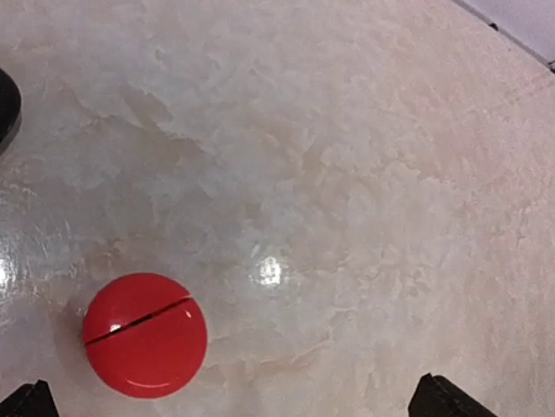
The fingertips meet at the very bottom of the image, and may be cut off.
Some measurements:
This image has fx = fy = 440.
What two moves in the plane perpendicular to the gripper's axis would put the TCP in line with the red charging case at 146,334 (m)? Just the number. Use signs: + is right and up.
[-0.031, -0.028]
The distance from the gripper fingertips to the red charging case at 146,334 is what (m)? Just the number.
0.068
